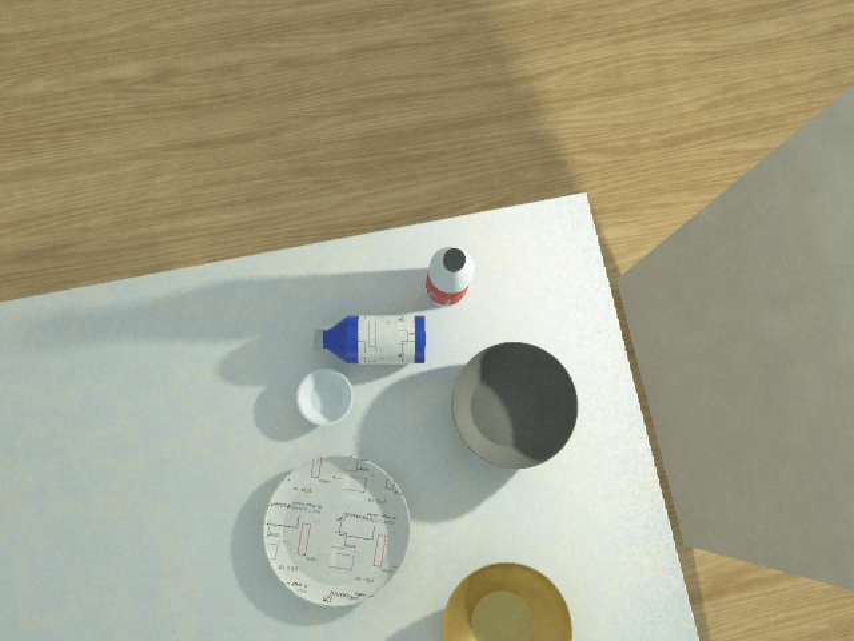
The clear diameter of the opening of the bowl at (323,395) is 7.5 cm.
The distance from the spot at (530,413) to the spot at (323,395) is 30.7 cm.
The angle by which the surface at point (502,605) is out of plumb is 90 degrees.
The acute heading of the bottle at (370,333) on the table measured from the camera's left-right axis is 0 degrees.
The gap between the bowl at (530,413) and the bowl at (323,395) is 14.3 cm.
